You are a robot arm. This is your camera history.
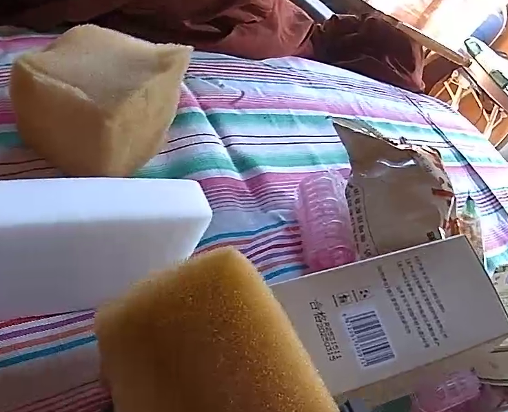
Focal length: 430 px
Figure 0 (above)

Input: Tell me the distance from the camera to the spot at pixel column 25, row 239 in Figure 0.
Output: 116 mm.
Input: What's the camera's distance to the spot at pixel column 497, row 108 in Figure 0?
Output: 1773 mm.
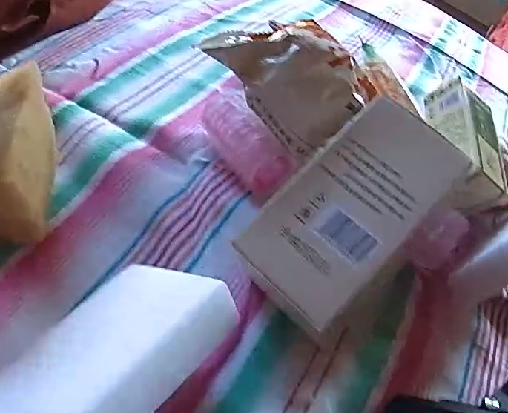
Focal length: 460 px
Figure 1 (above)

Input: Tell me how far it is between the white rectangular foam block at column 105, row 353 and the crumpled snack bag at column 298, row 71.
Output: 159 mm.
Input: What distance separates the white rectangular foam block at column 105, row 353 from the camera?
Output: 148 mm.
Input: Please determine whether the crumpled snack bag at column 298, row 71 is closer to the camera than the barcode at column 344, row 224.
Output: No.
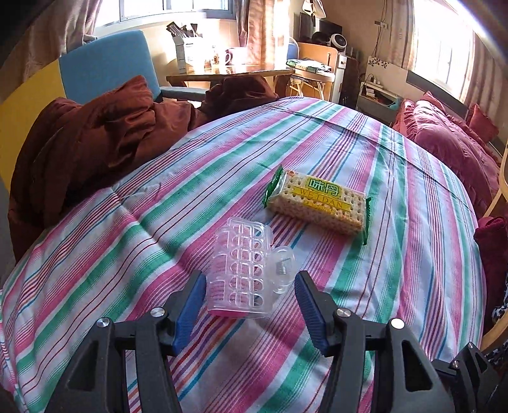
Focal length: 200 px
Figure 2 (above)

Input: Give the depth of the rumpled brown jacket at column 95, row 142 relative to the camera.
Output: 153 mm.
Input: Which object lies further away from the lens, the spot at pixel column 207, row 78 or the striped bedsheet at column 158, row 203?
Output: The spot at pixel column 207, row 78.
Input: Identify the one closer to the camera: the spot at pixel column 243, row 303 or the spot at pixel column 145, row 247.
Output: The spot at pixel column 243, row 303.
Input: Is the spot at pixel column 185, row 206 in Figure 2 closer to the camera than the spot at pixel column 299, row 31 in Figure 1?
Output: Yes.
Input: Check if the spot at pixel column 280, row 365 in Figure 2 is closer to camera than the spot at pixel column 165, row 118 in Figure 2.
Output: Yes.
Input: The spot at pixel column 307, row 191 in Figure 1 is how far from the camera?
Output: 179 mm.
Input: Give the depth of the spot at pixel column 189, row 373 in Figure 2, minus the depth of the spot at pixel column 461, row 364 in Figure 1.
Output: -112 mm.
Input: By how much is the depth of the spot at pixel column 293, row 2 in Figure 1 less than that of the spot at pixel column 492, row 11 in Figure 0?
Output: 942 mm.
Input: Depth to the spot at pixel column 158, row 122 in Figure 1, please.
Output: 283 mm.
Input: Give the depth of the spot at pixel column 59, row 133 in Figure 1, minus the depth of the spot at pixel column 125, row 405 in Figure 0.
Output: 172 mm.
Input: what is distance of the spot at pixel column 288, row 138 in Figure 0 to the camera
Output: 329 mm.
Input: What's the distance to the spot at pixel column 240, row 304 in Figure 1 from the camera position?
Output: 206 mm.
